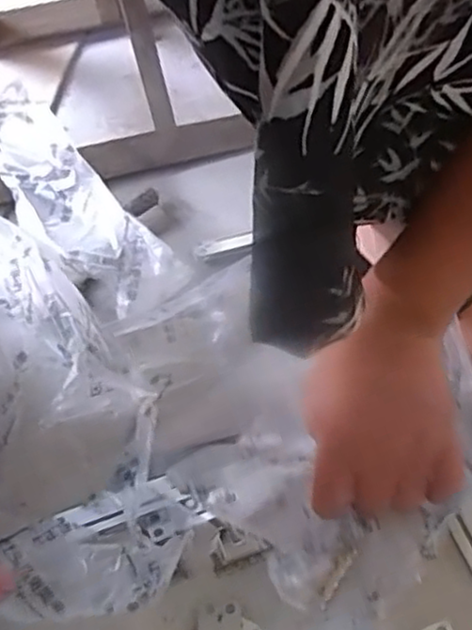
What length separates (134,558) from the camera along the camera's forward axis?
1.266 feet

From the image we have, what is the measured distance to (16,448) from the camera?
0.48 meters

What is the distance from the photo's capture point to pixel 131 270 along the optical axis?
1.725 ft

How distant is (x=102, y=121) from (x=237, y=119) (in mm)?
135

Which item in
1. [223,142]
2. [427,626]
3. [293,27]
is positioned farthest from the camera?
[223,142]

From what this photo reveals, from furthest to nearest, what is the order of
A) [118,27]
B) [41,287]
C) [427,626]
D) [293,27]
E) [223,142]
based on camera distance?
1. [118,27]
2. [223,142]
3. [41,287]
4. [427,626]
5. [293,27]

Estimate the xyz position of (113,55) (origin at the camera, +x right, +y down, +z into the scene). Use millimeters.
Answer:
(-121, -258, 746)

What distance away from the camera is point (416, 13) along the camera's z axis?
0.24 meters

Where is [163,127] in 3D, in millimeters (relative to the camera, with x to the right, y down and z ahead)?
(-61, -160, 628)

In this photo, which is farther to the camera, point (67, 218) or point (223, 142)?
point (223, 142)

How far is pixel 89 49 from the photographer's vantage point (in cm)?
74.7

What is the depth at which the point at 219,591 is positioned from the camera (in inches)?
16.30

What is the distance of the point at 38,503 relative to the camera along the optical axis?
0.48m

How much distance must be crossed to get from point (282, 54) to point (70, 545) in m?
0.33

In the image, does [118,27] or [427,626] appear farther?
[118,27]

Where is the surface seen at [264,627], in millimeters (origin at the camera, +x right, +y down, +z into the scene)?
(17, 195, 396)

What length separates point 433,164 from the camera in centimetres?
32.2

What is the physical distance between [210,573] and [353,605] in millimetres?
100

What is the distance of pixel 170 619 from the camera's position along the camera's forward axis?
0.41m

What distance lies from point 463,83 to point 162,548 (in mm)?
295

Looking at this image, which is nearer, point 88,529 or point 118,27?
point 88,529

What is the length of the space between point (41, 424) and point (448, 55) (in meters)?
0.36

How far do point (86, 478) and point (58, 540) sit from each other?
0.232ft
